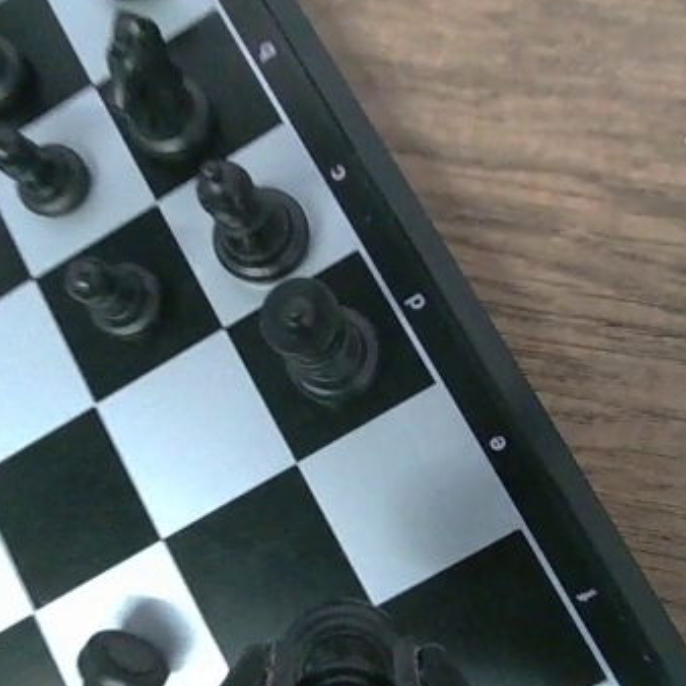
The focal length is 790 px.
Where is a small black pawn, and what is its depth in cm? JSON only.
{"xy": [51, 175], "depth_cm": 16.2}
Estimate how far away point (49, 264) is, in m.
0.17
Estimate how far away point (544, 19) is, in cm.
17.5
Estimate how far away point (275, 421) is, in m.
0.16
